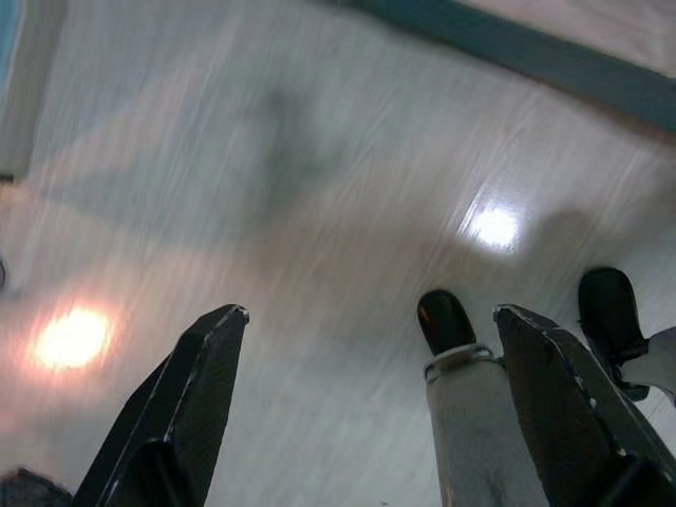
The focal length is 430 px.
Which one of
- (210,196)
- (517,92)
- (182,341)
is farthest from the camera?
(210,196)

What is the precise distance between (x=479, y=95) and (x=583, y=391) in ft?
1.950

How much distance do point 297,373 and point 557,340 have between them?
0.641 metres

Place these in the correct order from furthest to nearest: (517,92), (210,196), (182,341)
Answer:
(210,196)
(517,92)
(182,341)

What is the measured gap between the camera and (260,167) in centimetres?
67.6

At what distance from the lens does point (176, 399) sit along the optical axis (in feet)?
0.238

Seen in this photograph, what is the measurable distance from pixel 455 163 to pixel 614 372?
1.163 feet

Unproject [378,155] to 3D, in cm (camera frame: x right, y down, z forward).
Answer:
(5.2, -14.3, 63.4)

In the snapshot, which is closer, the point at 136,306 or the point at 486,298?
the point at 486,298

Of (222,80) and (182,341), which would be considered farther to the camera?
(222,80)

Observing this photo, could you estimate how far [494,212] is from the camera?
1.994 ft

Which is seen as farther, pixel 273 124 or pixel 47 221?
pixel 47 221

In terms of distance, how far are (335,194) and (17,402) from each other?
756 mm

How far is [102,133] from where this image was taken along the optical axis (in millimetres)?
745

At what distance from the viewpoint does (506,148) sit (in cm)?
59.6

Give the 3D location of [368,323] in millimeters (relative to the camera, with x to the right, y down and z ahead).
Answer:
(38, 106, 659)

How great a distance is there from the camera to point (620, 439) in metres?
0.066

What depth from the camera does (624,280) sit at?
1.905 feet

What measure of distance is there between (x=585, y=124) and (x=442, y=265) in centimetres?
26.7

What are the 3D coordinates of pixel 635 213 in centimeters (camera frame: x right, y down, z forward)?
(38.7, -5.3, 57.2)

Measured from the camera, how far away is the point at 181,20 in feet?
2.270

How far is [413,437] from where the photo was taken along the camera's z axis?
656mm

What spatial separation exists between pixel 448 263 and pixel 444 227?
0.172ft
